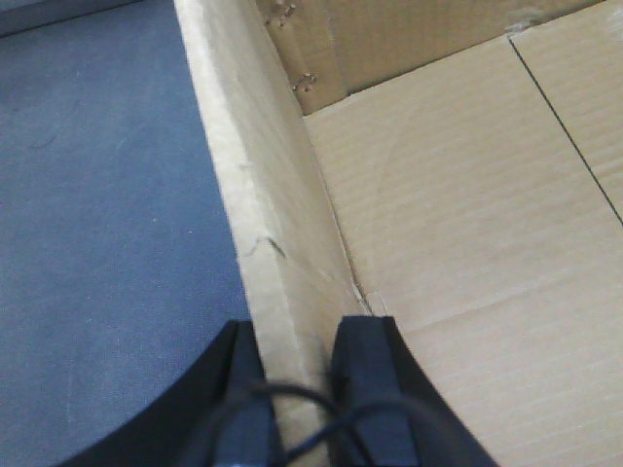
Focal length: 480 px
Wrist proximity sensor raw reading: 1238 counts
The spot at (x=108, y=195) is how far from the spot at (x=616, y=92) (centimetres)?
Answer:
53.4 cm
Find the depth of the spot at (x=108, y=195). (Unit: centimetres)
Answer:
60.3 cm
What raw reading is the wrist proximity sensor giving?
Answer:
The wrist proximity sensor reads 1238 counts.
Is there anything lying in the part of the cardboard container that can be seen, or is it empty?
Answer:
It looks empty
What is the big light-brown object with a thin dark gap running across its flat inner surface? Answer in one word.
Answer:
Box
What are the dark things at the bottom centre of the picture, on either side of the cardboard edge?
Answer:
The gripper's fingers
